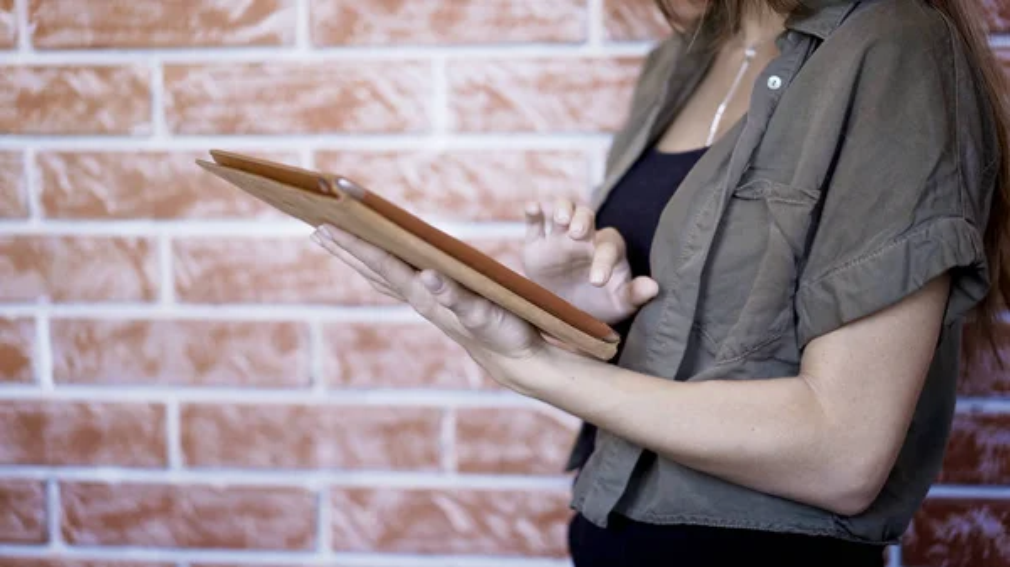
| the tablet at pixel (413,244) real-world length | 22 centimeters |
| depth reading for the necklace | 95 centimeters |
| depth of the tablet at pixel (413,244) | 70 centimeters |
